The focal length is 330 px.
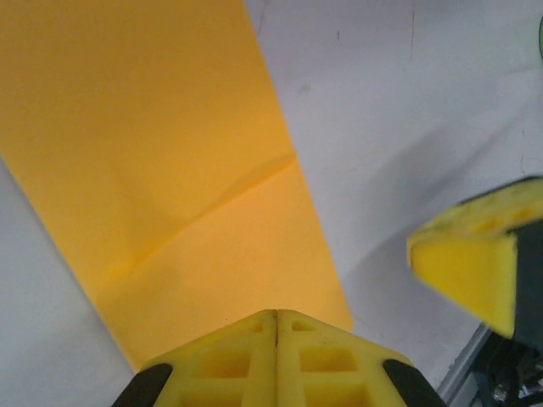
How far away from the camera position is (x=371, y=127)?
7.19 inches

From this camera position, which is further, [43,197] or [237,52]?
[237,52]

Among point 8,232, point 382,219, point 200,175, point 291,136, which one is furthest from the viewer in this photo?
point 382,219

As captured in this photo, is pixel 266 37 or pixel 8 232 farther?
pixel 266 37

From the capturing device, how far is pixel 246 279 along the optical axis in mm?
143

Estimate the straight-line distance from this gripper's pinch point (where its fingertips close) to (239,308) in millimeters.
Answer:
52

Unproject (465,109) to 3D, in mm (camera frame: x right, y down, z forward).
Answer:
(140, -67, 239)

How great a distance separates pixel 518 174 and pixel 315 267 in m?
0.249

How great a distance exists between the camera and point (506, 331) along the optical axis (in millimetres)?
114

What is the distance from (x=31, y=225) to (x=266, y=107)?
9.6 cm

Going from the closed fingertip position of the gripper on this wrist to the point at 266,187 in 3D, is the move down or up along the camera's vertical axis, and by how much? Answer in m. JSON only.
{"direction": "up", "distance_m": 0.042}

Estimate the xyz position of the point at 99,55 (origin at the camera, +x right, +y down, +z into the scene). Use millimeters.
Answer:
(-56, -48, 107)

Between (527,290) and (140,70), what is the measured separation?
0.150 m

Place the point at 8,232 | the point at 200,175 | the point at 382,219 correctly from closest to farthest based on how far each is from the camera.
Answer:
the point at 8,232 < the point at 200,175 < the point at 382,219

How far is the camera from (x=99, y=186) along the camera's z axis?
4.30 inches

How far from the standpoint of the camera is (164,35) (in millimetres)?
118

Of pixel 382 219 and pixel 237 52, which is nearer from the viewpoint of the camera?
pixel 237 52

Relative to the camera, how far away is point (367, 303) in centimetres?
19.0

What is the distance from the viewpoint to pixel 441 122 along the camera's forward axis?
222 millimetres

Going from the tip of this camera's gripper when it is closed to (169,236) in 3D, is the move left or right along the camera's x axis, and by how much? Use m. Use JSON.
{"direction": "left", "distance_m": 0.040}

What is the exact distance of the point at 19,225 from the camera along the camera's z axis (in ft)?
0.321

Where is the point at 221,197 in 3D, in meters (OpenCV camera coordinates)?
(-0.020, -0.002, 0.134)

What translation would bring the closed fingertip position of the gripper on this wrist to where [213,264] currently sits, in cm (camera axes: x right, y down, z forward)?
(-2.5, -1.0, 4.0)

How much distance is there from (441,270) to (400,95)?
112 mm

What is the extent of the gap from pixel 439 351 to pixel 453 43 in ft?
0.710

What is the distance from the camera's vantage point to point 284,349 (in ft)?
0.226
